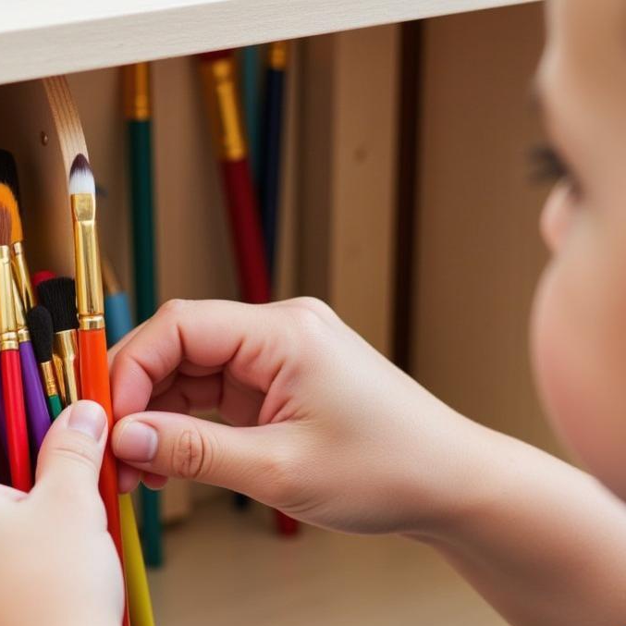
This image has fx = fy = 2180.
Where along the depth axis is the paintbrush @ [94, 337], counting from the camera?
66.6 cm.

So how far away from us is the black bristle brush @ [64, 331] in this picture?
67.1 cm.

distance from camera to the surface at [164, 110]?
92.2 cm.

How far is the black bristle brush @ [64, 331] to the paintbrush @ [94, 337]?
1.1 cm.

Length of the straight line joining the surface at [475, 130] and the surface at [165, 76]?
14.4 cm.

Which of the surface at [594, 3] or the surface at [165, 76] is the shorter distance from the camera?
The surface at [594, 3].

